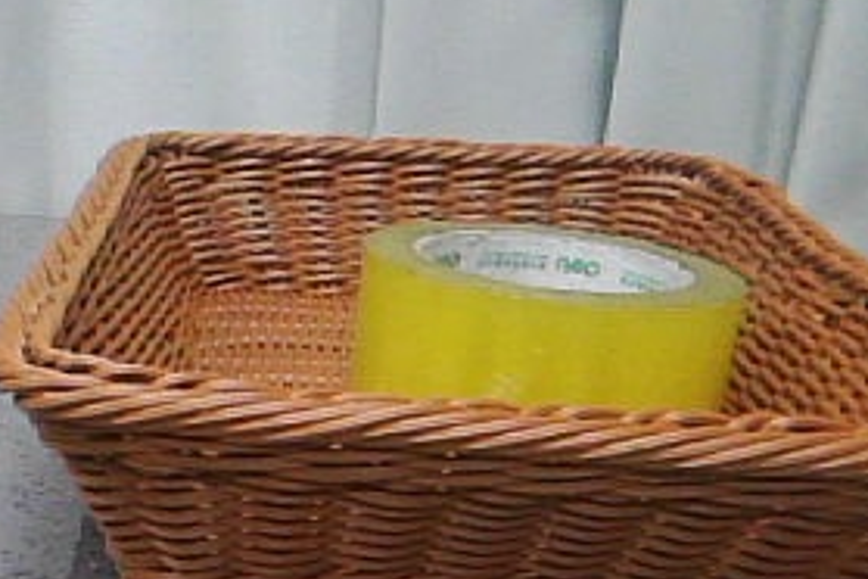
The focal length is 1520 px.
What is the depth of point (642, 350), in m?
0.406
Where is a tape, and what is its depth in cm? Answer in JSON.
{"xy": [530, 315], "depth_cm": 39.7}
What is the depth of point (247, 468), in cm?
31.2
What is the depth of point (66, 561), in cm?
38.7
